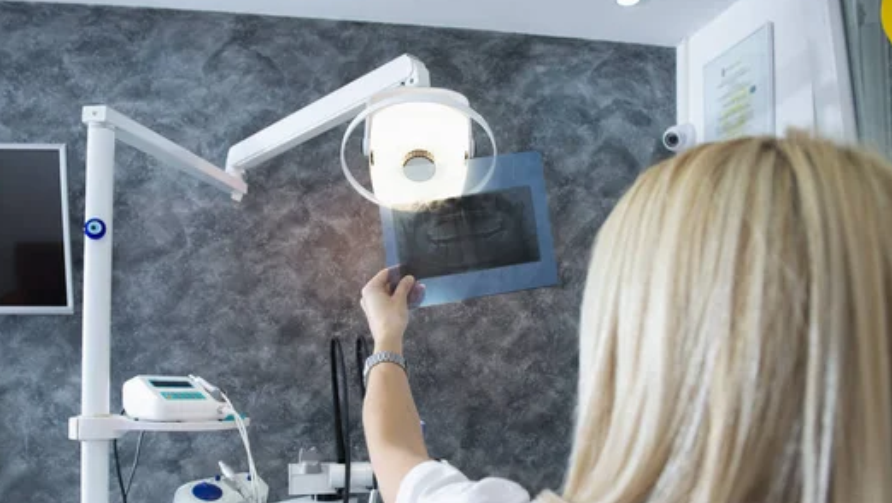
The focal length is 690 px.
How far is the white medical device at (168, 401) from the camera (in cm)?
130.1
